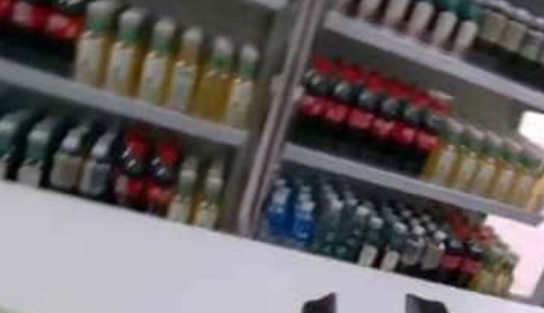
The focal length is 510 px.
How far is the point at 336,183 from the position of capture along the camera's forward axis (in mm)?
1613

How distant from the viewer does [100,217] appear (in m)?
0.491

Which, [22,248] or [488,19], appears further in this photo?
[488,19]

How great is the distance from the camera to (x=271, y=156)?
1265 mm

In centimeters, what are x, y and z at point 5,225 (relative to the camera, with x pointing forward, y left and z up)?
(43.1, 21.1, -5.6)

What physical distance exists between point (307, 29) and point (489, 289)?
1013 mm

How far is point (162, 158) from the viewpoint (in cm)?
134.8

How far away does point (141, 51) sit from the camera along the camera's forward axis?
4.256ft

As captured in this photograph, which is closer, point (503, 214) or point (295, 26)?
point (295, 26)

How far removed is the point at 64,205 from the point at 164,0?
3.798ft

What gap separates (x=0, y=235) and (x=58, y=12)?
95.1 cm

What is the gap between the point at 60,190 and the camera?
133.3 cm

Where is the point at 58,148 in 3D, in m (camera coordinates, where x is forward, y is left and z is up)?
(1.361, 0.531, 0.016)

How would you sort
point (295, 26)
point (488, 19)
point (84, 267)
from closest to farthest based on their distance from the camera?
point (84, 267) < point (295, 26) < point (488, 19)

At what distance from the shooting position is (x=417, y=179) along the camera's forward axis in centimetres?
141.2

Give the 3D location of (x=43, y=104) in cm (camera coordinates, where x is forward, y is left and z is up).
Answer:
(148.7, 61.7, 13.8)

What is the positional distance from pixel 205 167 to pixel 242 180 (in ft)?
0.703

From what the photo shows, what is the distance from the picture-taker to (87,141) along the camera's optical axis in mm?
1398

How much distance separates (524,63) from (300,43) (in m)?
0.715

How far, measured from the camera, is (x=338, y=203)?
1.430 m

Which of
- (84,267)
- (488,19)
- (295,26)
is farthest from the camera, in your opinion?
(488,19)

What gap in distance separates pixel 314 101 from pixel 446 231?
0.604 metres

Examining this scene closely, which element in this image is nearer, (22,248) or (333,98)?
(22,248)
